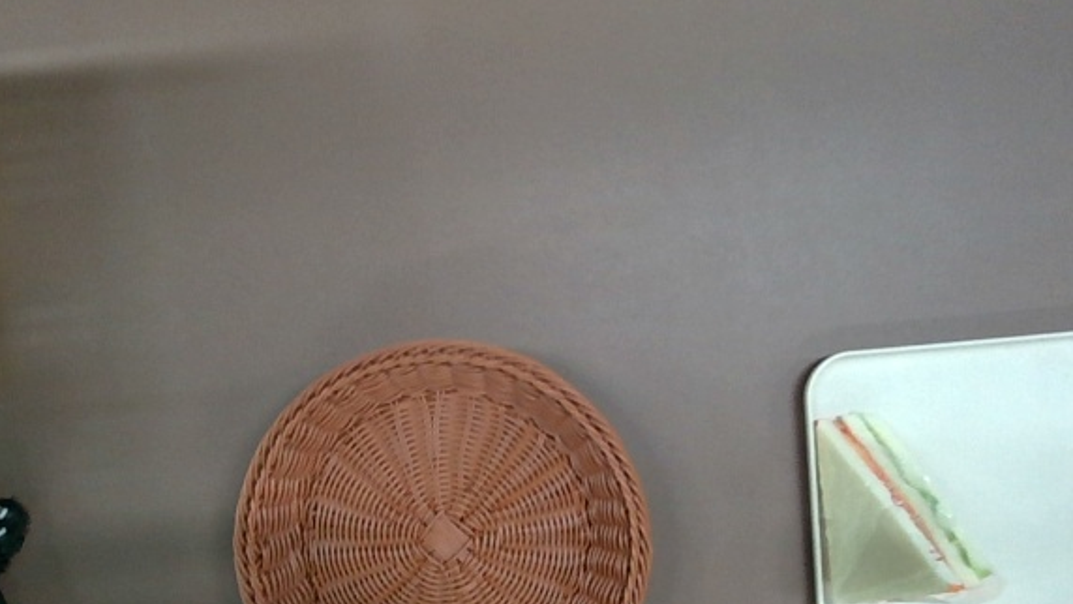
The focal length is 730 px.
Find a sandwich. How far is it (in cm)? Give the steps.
Position in the image: (895, 544)
Opposite edges: (899, 444), (909, 599)
Span in the image = √((909 - 899)² + (599 - 444)²) = 155 px
Actual span ≈ 11.5 cm
Depth = focal length × actual span / span in the image = 730 × 11.5 / 155 = 54.2 cm
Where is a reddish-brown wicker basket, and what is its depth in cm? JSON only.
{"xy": [441, 520], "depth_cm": 55.1}
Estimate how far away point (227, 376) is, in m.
0.561
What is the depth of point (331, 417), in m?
0.530
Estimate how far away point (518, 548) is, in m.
0.550
